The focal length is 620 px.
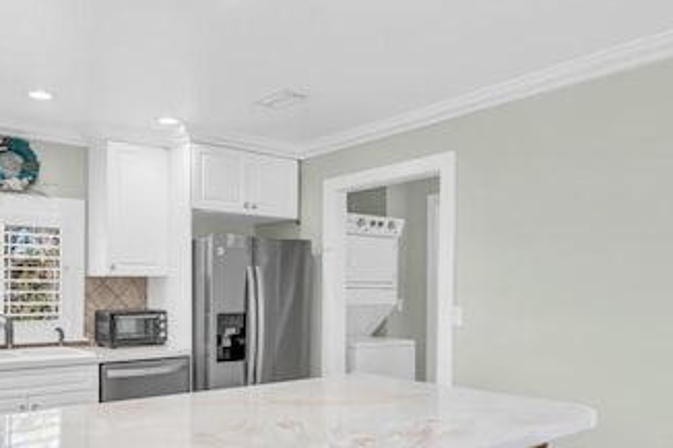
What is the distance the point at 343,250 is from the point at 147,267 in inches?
55.7

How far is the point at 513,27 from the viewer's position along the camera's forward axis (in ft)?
9.12

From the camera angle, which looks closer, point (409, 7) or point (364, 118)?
point (409, 7)

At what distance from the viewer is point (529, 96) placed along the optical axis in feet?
11.2

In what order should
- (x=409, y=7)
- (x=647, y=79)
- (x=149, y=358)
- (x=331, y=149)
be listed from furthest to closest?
(x=331, y=149) → (x=149, y=358) → (x=647, y=79) → (x=409, y=7)

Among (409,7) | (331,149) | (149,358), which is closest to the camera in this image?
(409,7)

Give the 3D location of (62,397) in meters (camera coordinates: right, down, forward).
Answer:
(-1.61, 1.02, 3.37)

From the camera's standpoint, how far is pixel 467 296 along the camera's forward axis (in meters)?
3.57

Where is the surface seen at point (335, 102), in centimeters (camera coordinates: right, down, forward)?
(-3, -69, 368)

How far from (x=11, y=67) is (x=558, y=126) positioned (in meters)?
2.70

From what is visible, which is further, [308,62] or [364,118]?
[364,118]

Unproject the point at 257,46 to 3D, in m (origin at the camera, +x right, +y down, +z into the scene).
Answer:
(-0.37, -0.78, 2.84)

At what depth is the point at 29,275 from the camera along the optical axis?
12.8 feet

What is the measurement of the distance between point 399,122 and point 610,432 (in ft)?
6.89

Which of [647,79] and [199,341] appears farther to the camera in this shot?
[199,341]

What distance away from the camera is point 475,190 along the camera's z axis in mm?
3610

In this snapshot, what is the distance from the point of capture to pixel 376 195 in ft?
19.1

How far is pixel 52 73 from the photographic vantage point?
119 inches

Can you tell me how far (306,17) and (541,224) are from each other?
1.61m

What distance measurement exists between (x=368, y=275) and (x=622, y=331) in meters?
2.22

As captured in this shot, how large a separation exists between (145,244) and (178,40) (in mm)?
1810

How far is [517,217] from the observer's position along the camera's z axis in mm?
3413

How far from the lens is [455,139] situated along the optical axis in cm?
375
